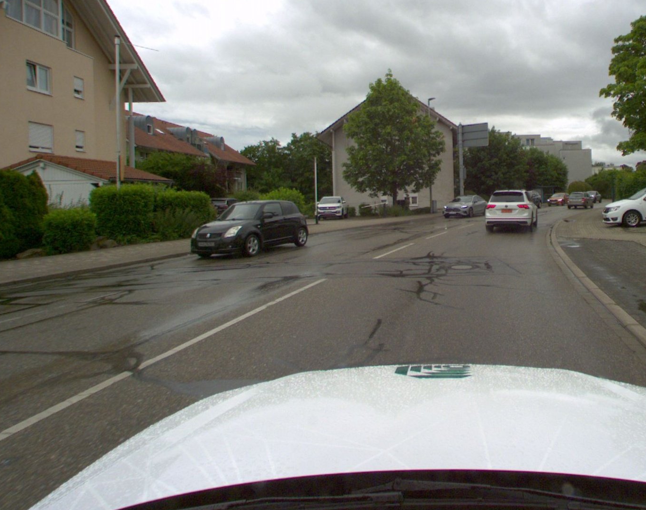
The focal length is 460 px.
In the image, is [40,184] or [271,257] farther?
[40,184]

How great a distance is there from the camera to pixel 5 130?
2260 cm

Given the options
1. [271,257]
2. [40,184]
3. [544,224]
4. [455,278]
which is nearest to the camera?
[455,278]

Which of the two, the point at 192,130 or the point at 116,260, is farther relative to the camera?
the point at 192,130

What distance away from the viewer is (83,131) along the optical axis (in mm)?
27229

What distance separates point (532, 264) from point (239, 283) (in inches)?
227

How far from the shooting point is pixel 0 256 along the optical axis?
49.4ft

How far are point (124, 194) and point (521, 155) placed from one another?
5236cm

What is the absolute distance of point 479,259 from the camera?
396 inches

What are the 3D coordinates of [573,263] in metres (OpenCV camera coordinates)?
(5.21, 0.24, 8.75)

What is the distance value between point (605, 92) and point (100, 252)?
70.1 ft

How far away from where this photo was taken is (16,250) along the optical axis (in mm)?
15349

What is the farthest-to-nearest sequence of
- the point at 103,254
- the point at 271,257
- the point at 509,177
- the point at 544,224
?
the point at 509,177
the point at 544,224
the point at 103,254
the point at 271,257

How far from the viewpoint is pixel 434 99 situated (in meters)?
33.1

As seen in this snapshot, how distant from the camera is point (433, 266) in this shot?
31.7 feet

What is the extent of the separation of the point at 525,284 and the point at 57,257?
12.3 meters

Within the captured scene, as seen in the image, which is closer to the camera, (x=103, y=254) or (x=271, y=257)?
(x=271, y=257)

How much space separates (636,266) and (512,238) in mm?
6566

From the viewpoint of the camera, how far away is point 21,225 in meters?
15.4

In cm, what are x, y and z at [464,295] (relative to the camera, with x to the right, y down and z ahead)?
(211, 61, 658)

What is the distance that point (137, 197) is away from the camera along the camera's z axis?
17.4 metres

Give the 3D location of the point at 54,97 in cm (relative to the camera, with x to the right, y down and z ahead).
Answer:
(-1262, -774, 2510)

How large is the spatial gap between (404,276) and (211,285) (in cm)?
328
